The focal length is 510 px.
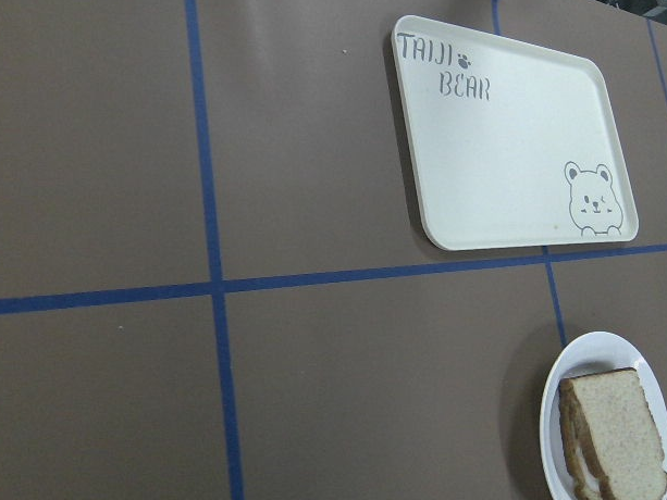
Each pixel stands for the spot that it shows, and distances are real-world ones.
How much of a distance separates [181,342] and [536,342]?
1.166ft

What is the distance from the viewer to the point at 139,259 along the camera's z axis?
1.004 ft

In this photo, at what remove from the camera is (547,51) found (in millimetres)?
628

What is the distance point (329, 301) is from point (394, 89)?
21.8cm

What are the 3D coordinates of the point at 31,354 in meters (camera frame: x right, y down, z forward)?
(-0.158, 0.055, 0.264)

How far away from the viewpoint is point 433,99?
49.7cm

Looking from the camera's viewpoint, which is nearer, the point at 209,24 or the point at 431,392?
the point at 209,24

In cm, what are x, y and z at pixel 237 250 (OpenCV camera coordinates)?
(-6.5, 0.0, 34.3)

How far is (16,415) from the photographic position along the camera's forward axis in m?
0.254

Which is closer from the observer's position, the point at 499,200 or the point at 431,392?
the point at 431,392

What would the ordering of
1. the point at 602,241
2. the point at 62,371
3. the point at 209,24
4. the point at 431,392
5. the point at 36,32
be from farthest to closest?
the point at 602,241 > the point at 431,392 > the point at 209,24 > the point at 36,32 > the point at 62,371

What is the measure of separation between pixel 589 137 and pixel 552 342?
306 mm

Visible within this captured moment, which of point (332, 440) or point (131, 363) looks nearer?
point (131, 363)

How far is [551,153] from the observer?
0.595m

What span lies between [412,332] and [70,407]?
252 millimetres

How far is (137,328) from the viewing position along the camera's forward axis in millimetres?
296

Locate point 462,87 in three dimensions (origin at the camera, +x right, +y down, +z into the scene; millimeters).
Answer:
(135, -170, 528)

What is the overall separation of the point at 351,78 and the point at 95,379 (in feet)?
1.020

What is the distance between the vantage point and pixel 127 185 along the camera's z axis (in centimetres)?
31.2

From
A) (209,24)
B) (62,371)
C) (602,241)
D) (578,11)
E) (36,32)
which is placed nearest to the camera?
(62,371)

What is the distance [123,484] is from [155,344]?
0.250 ft

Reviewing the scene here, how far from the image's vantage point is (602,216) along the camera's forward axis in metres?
0.631

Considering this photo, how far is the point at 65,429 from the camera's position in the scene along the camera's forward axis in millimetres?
265
